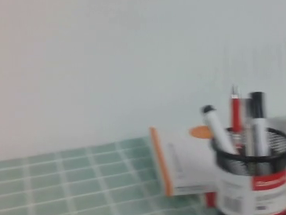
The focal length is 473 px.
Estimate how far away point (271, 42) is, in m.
0.802
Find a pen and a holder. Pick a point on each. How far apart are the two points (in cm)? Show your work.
Pen: pixel (218, 129), depth: about 52.2 cm
Holder: pixel (254, 194), depth: about 49.6 cm
Offset in the image plane: about 7.3 cm
Depth offset = 52.2 - 49.6 = 2.6 cm
Straight-line distance = sqrt(offset in the image plane^2 + depth offset^2) = sqrt(7.3^2 + 2.6^2) = 7.7 cm
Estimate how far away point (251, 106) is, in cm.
53.7
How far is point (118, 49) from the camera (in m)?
0.730
